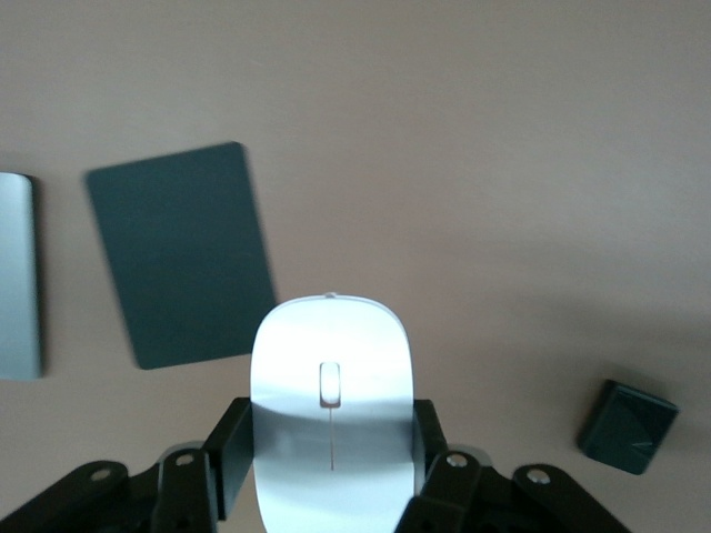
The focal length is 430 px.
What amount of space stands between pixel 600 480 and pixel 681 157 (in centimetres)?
34.2

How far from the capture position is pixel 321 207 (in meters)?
0.416

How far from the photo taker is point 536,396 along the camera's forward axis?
1.463 ft

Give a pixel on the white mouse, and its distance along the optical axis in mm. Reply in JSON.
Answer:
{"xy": [331, 412], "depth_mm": 144}

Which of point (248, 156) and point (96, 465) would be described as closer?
point (96, 465)

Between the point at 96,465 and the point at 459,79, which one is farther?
the point at 459,79

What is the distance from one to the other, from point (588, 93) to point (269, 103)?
0.295 meters

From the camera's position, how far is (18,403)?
1.507ft

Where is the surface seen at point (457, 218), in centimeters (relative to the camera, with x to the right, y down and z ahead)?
(9.5, -5.1, 41.5)

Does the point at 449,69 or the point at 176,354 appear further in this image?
the point at 176,354

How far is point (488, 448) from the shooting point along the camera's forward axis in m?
0.457

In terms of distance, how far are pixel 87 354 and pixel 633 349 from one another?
1.855 ft

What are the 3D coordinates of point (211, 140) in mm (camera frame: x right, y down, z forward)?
(-140, -124, 407)

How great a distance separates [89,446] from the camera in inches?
18.38

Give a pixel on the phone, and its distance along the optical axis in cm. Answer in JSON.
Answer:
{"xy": [16, 278], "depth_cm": 42.5}

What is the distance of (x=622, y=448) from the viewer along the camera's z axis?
441mm

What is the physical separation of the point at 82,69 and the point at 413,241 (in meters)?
0.351

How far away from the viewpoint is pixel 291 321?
14.5 centimetres

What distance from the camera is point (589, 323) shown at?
0.431 m
